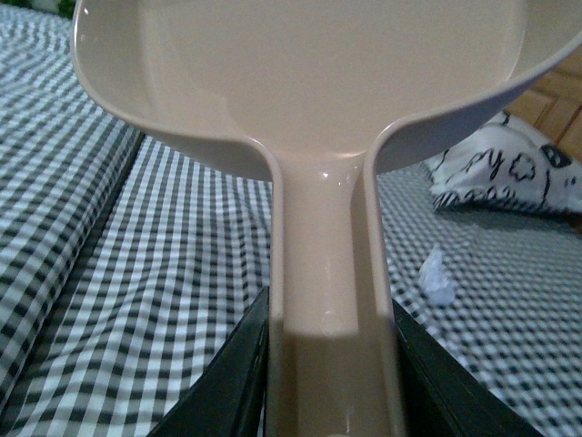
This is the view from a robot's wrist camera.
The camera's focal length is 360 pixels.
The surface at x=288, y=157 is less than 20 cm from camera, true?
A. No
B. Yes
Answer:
B. Yes
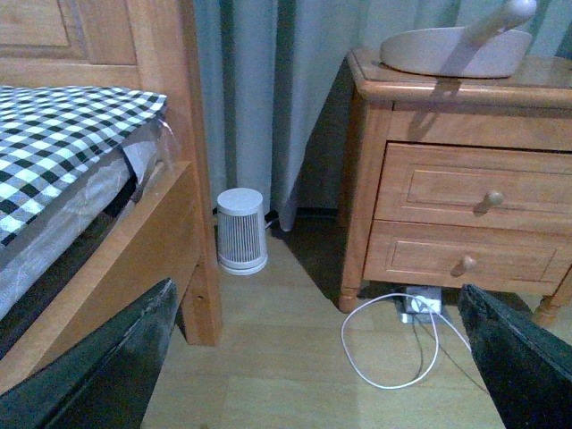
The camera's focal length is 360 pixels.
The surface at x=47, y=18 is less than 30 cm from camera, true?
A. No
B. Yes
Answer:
A. No
